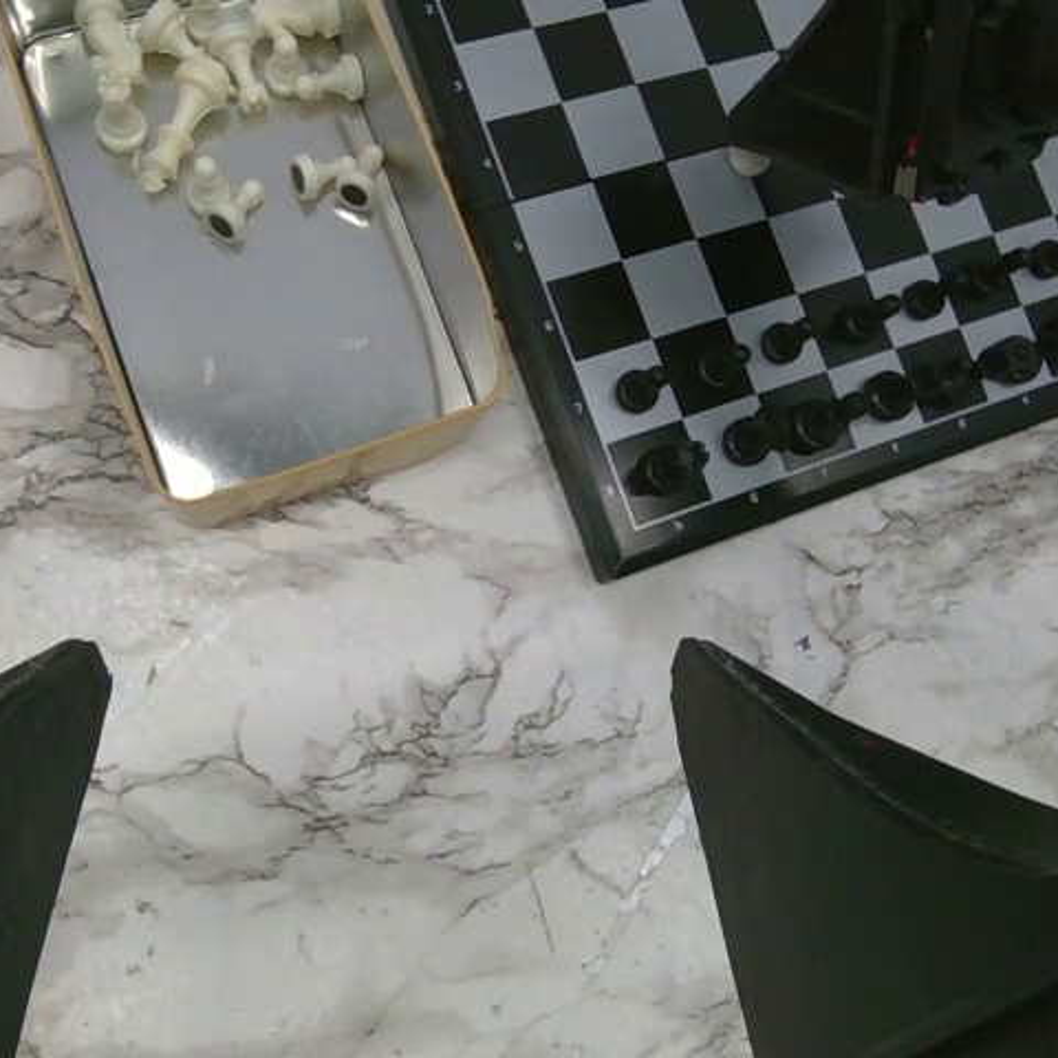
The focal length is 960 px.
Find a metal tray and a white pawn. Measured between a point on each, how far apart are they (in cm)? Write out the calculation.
Metal tray: at (303, 347), depth: about 34.5 cm
White pawn: at (199, 78), depth: about 33.6 cm
Gap across the image: about 10.1 cm
Depth gap = 34.5 - 33.6 = 0.9 cm
Distance = sqrt(gap across the image^2 + depth gap^2) = sqrt(10.1^2 + 0.9^2) = 10.1 cm
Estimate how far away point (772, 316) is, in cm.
36.2
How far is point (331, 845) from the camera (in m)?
0.326
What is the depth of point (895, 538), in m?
0.378
